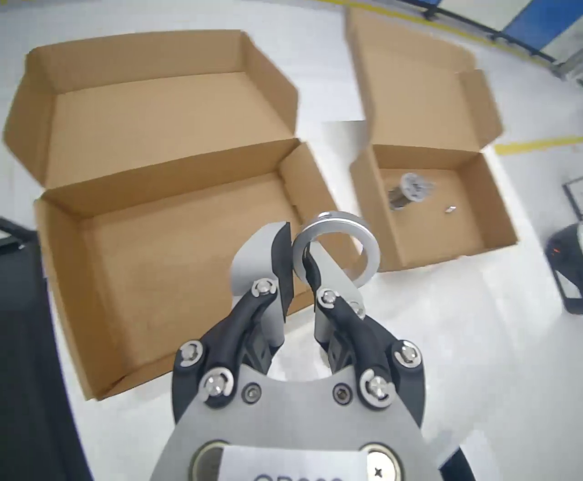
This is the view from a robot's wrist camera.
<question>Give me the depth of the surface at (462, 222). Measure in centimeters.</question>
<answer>46.3 centimeters</answer>
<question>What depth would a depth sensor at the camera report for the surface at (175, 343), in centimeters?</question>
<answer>27.0 centimeters</answer>
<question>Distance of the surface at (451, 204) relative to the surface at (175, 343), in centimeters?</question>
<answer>57.8 centimeters</answer>
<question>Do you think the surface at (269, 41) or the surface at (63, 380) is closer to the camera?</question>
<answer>The surface at (63, 380)</answer>
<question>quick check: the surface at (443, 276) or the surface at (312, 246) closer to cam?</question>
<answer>The surface at (312, 246)</answer>
